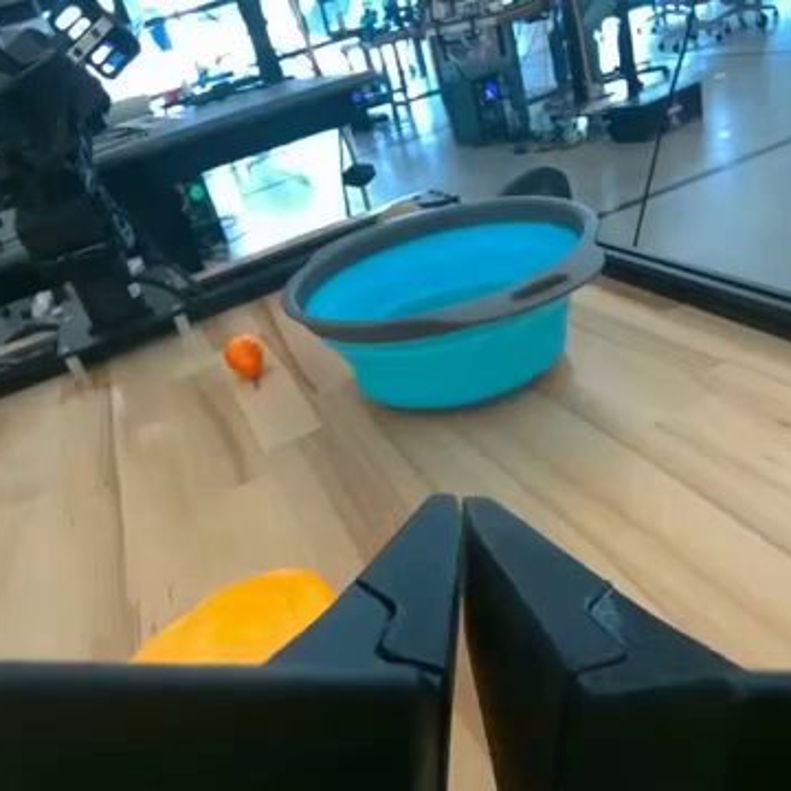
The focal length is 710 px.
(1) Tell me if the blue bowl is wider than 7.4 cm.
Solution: yes
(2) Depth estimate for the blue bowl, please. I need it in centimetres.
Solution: 35.8 cm
